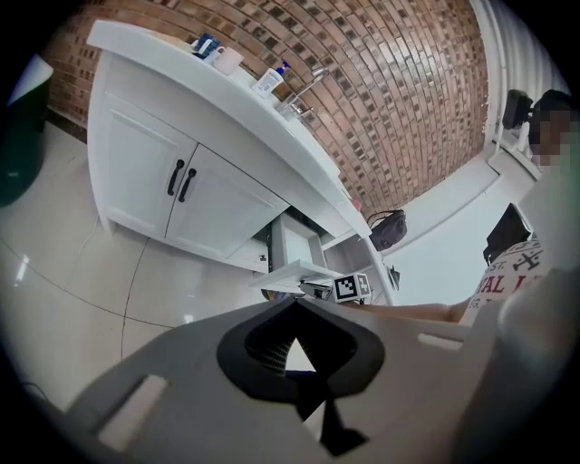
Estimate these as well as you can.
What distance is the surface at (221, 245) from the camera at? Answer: 53.9 cm
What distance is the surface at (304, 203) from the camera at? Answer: 42.4 cm
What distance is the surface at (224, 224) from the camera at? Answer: 44.8 cm
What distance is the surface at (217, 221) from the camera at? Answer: 43.4 cm
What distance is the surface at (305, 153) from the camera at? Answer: 26.4 cm
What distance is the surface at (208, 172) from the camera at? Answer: 29.7 cm
